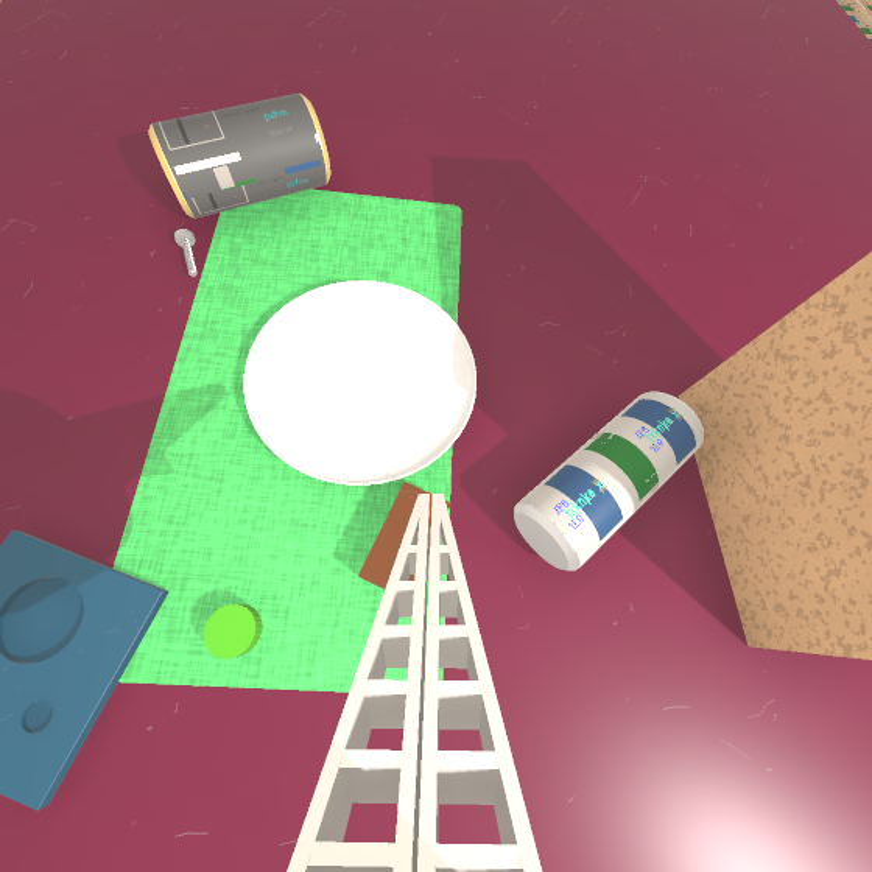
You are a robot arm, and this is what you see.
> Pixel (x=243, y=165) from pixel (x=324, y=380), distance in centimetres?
18
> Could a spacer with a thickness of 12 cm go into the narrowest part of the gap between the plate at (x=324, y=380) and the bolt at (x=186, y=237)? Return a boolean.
false
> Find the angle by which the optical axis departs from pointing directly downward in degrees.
22
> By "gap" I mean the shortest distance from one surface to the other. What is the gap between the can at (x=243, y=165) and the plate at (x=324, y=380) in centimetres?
10
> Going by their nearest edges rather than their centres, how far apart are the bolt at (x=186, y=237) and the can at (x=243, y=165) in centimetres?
1
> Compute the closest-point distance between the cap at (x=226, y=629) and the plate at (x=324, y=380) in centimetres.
9
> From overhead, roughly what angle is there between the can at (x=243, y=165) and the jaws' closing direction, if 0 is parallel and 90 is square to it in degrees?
26
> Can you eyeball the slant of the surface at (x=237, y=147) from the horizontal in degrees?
41
